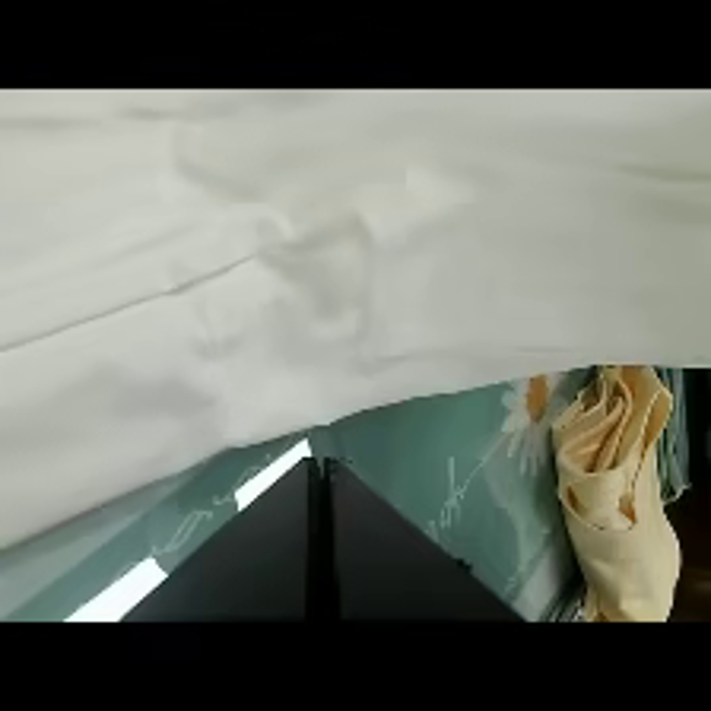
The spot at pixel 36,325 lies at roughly 0.257m from the camera.
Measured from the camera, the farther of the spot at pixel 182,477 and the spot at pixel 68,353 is the spot at pixel 182,477.
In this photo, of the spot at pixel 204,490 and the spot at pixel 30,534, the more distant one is the spot at pixel 204,490.
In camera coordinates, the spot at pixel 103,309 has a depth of 0.276m.
